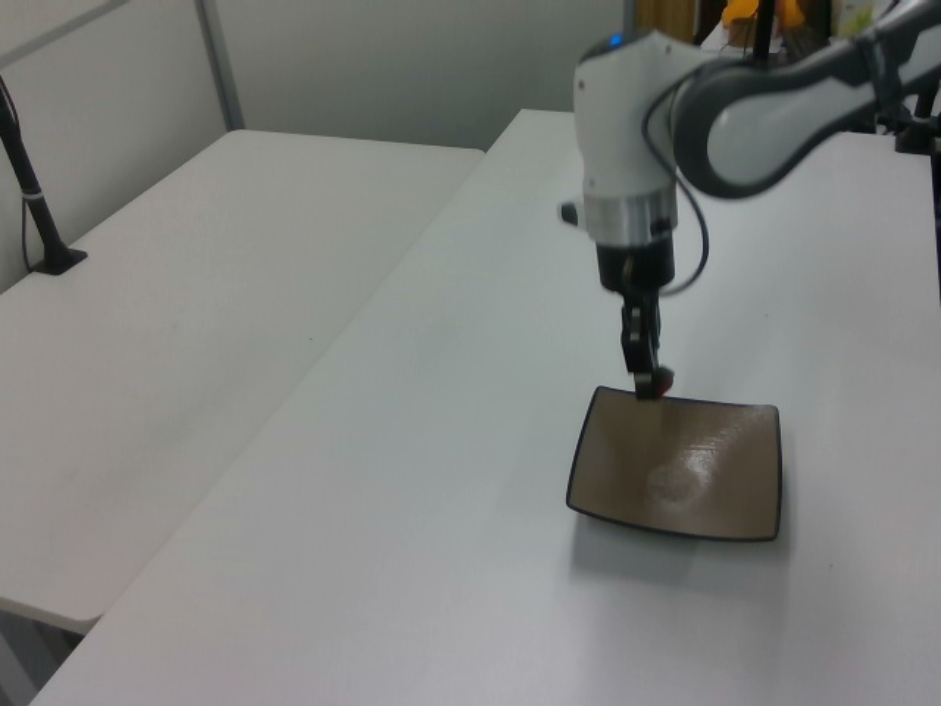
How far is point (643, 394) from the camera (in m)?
0.935
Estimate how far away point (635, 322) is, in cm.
87.5
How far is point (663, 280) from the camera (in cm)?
87.2
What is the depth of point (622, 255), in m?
0.858
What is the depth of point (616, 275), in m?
0.872
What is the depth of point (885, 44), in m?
0.692
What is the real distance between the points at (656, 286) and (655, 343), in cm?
6.6
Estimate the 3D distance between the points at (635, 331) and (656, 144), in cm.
17.8
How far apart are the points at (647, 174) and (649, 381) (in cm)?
22.2
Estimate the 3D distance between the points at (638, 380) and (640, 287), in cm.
10.9
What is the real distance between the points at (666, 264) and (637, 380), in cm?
13.0
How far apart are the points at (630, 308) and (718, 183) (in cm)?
18.3
